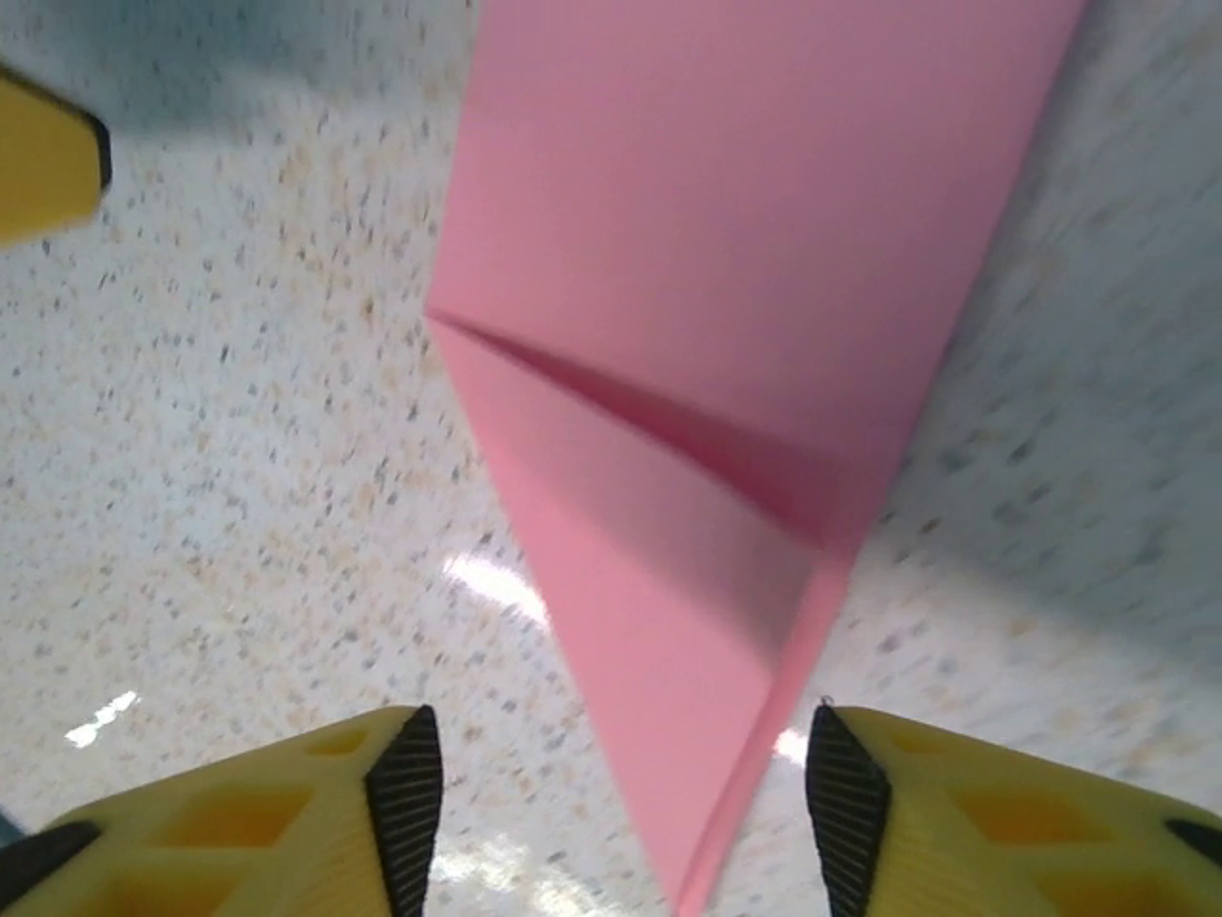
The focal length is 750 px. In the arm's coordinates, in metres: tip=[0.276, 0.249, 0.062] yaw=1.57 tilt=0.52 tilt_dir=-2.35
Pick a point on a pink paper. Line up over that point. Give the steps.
Pink paper: at (722, 211)
Spot straight below the gripper: (730, 618)
Error right in the picture ≈ -0.001 m
Error up in the picture ≈ 0.075 m
Picture right, in the arm's axes = (cos(yaw), sin(yaw)) = (cos(1.57), sin(1.57)) = (0.001, 1.000)
Picture up, in the arm's axes = (-sin(yaw), cos(yaw)) = (-1.000, 0.001)
Move = error right × picture right + error up × picture up = -0.001 × (0.001, 1.000) + 0.075 × (-1.000, 0.001) = (-0.075, -0.001) m
Target = tip + move = (0.276, 0.249) + (-0.075, -0.001) = (0.201, 0.248) m
Distance to move = √((-0.075)² + (-0.001)²) = 0.075 m
Already lined up (within 0.02 m)? 0.075 ≥ 0.02, so no
